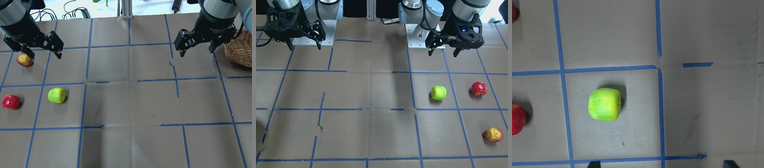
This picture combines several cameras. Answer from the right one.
[request] distance gripper fingertips→the green apple at 605,104 in inches?
[reply] From the end effector fingertips to the green apple at 605,104 it is 11.5 inches.
[request] What's the horizontal offset of the wrinkled red apple at 515,119 from the tool tip in this view in inches?
[reply] Lining my fingers up with the wrinkled red apple at 515,119 takes a sideways move of 12.5 inches left.
[request] Along the direction of approach, how far does the wrinkled red apple at 515,119 lie ahead of the tips in inches?
[reply] Counting only the direction the gripper points, the wrinkled red apple at 515,119 is ahead of the jaw tips by 11.7 inches.
